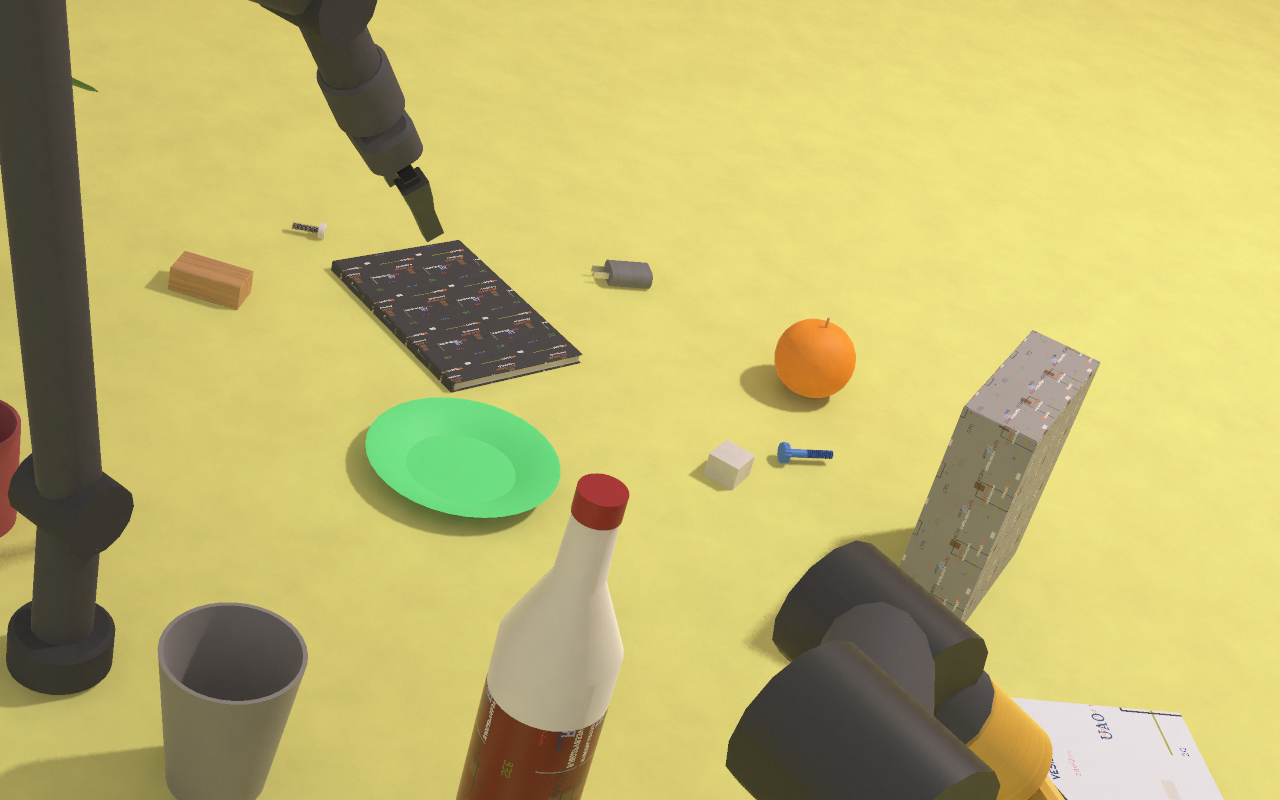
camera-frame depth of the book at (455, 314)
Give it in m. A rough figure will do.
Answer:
1.7
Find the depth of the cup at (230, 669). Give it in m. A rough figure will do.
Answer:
1.2
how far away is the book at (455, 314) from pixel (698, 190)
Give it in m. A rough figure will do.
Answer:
0.5
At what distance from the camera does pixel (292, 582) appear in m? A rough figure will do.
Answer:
1.3
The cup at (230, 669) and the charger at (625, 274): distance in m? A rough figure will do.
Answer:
0.7
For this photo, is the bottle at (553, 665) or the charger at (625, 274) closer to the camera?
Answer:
bottle
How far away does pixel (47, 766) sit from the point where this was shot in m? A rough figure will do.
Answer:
1.1
